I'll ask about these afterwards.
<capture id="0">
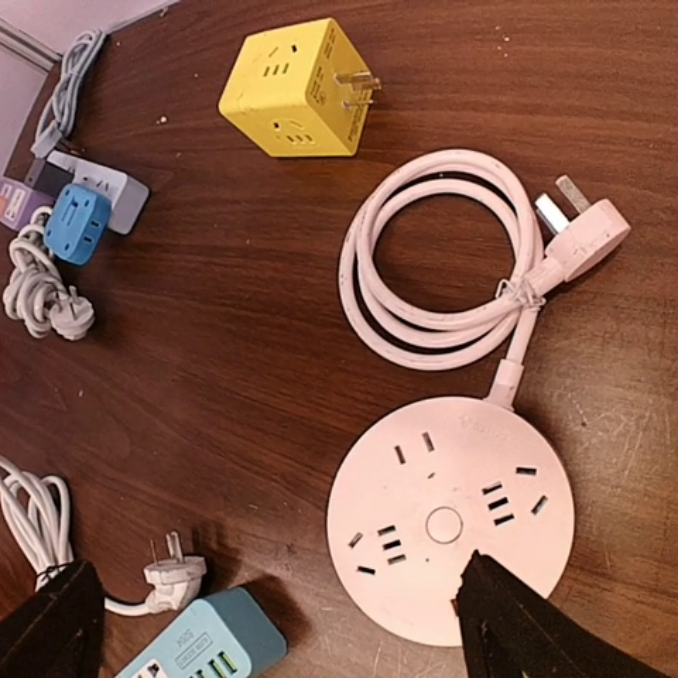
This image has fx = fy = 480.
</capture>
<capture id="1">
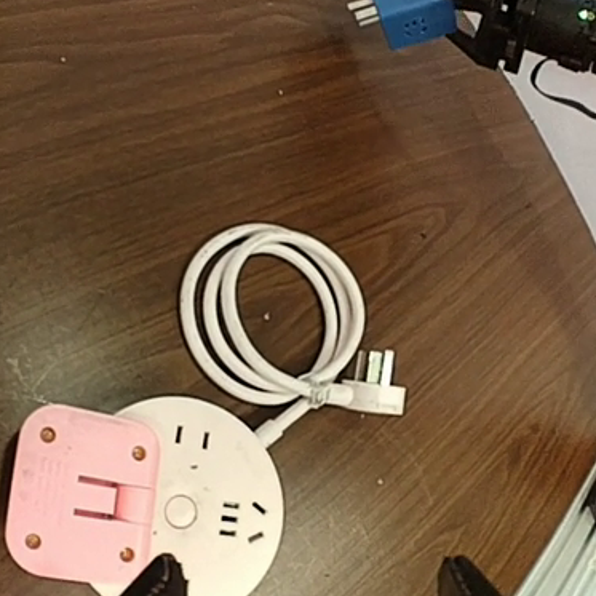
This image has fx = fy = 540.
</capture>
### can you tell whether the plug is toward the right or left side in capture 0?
left

